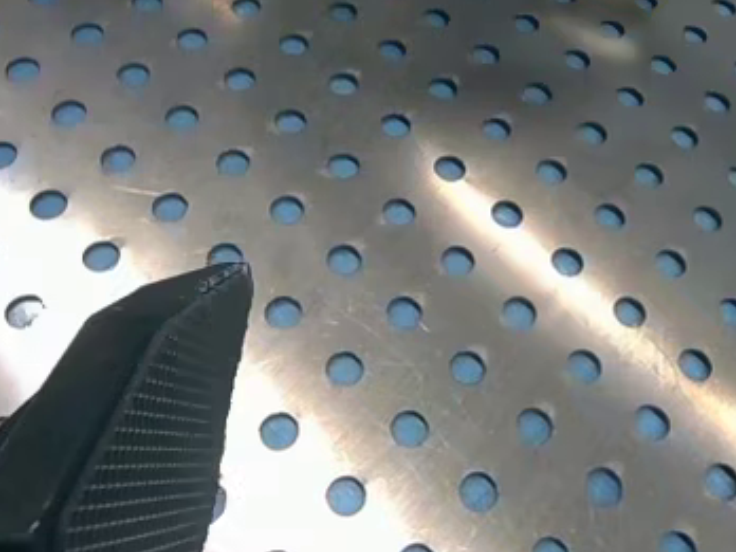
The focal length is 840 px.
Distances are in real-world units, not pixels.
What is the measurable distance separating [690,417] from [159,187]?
0.389 feet

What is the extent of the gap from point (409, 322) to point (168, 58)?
0.084 m

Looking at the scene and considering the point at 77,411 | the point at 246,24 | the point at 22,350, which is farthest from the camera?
the point at 246,24

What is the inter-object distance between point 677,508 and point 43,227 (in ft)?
0.446

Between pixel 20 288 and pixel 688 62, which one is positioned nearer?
pixel 20 288

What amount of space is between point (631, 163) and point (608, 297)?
0.123 ft

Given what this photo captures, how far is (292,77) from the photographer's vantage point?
19.5 cm

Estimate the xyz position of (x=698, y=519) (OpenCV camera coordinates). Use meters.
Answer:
(0.063, 0.046, 0.157)

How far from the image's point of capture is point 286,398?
0.160m

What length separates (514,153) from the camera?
0.625 feet

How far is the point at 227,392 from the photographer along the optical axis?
0.334 ft

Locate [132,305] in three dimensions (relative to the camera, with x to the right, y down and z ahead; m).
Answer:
(-0.023, 0.003, 0.086)

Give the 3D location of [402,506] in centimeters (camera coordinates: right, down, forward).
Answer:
(0.6, 4.1, 15.3)

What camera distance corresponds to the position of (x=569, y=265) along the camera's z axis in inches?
7.13

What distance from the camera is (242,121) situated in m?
0.188

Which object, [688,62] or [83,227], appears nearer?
[83,227]

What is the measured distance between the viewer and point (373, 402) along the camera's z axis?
0.528ft

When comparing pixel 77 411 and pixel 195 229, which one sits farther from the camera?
pixel 195 229

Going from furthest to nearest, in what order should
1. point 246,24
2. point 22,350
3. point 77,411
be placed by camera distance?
point 246,24
point 22,350
point 77,411

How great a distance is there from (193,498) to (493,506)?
0.079 meters

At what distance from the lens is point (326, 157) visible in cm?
18.5

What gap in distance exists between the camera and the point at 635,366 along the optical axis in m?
0.169
